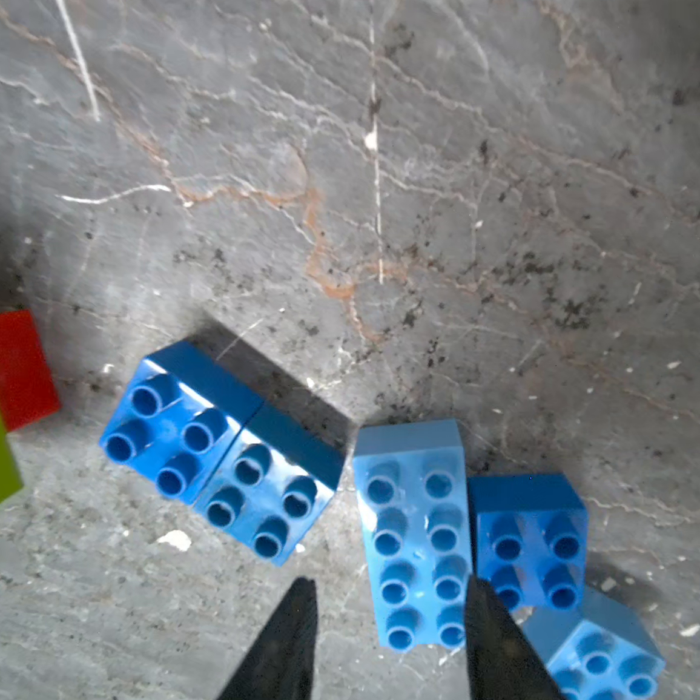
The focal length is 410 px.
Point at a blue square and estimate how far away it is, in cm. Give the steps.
Location: (530, 540)
Edges: (476, 543), (586, 541)
Size in the image = √((586 - 476)² + (543 - 541)²) = 110 px
Physical size ≈ 3.0 cm
Distance from the camera = focal length × physical size / size in the image = 410 × 3.0 / 110 = 11.2 cm
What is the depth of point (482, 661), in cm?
7.8
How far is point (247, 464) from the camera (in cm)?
11.7
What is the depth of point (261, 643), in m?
0.07
